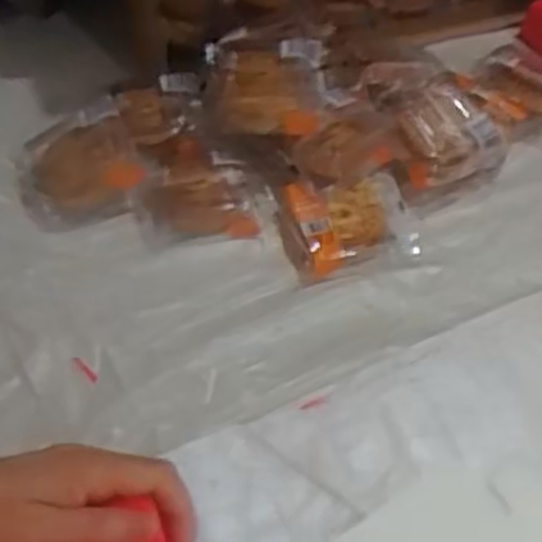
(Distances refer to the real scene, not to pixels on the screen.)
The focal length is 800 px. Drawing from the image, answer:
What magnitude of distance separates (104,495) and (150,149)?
1.273ft

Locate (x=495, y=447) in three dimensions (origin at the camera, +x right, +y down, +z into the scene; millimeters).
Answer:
(164, 129, 583)

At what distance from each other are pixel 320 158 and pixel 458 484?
0.29m

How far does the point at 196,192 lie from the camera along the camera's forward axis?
68.1 cm

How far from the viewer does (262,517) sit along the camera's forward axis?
0.54m

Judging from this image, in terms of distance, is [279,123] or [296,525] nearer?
[296,525]

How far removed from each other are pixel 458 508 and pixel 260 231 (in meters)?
0.28

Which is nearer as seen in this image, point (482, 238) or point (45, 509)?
point (45, 509)

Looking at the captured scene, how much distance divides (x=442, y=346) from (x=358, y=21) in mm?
399

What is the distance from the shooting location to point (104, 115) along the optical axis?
677mm

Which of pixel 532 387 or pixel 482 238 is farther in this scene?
pixel 482 238

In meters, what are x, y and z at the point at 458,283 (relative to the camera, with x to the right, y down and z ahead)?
(0.157, 0.011, 0.677)

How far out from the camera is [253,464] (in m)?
0.56

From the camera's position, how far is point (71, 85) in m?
0.78

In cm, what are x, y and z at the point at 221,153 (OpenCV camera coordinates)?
(-4.3, -10.2, 69.5)

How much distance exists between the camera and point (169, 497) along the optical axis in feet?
1.31

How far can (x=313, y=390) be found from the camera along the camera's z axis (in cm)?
60.4

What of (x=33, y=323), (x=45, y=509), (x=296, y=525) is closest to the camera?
(x=45, y=509)

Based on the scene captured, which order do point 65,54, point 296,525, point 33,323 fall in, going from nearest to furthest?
point 296,525
point 33,323
point 65,54

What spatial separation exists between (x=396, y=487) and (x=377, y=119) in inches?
12.47

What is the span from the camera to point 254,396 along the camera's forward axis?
0.60 m

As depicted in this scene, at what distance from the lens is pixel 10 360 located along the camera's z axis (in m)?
0.59

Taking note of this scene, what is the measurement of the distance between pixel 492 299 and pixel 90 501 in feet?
1.33
